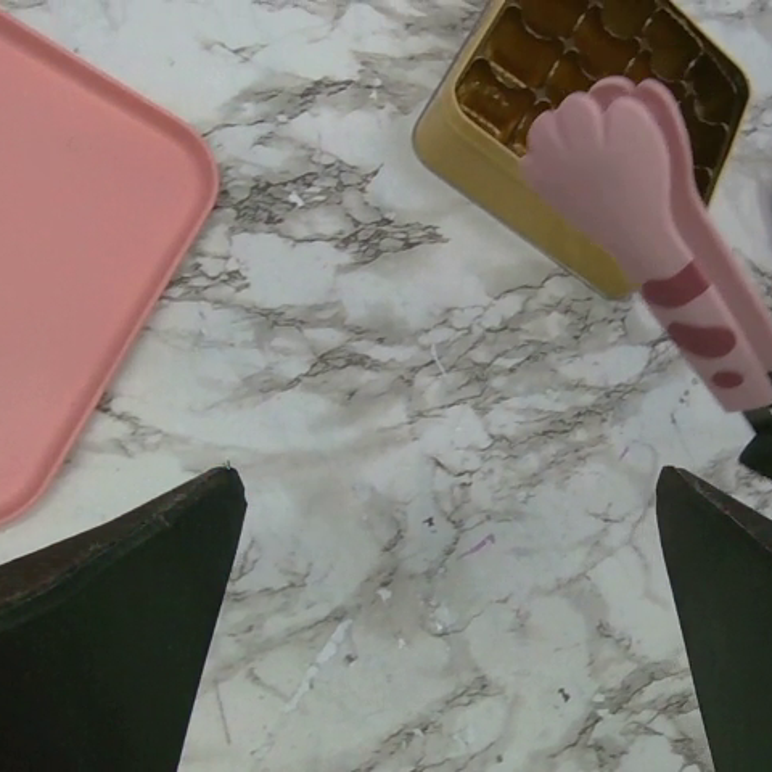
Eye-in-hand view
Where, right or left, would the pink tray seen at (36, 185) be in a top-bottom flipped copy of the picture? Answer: Left.
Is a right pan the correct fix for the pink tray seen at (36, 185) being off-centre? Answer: No.
